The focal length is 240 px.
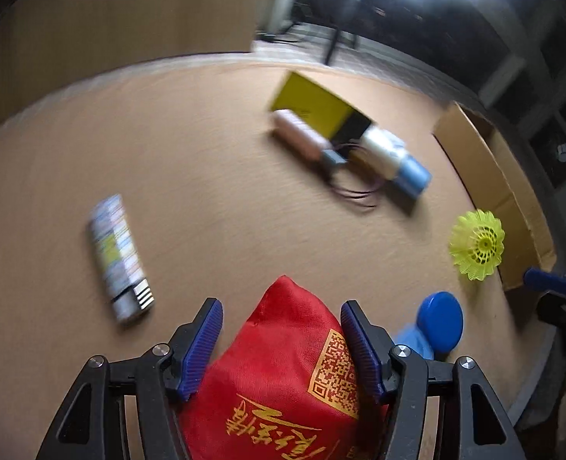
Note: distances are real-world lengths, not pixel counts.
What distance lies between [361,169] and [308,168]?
0.06m

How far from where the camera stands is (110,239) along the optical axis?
128mm

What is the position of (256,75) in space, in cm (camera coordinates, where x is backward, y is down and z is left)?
(-25.7, -19.7, 3.3)

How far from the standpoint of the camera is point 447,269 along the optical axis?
19.5cm

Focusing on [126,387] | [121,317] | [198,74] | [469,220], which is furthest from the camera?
[198,74]

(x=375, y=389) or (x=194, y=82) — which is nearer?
(x=375, y=389)

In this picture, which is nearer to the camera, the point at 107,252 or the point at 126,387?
the point at 126,387

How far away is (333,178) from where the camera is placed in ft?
0.67

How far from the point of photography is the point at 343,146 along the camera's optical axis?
20.7 centimetres

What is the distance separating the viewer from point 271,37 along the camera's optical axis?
1.072 ft

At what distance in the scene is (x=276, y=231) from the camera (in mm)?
170

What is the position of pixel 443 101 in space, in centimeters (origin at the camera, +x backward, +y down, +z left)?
(-42.1, -31.6, -38.8)

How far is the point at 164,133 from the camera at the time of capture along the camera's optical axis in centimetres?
18.7

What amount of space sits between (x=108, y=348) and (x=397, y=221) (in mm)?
250

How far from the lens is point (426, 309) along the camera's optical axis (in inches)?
6.36

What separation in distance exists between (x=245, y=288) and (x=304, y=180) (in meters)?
0.10

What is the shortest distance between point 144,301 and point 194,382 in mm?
72

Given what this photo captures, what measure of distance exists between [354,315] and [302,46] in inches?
18.01

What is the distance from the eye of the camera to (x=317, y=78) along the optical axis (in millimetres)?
285

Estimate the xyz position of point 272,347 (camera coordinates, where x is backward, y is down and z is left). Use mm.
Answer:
(-103, 56, 5)

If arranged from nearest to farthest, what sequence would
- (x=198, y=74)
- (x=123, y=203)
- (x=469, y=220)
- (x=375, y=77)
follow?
(x=123, y=203)
(x=469, y=220)
(x=198, y=74)
(x=375, y=77)

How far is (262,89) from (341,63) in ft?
0.71

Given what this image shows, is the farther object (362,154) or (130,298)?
(362,154)
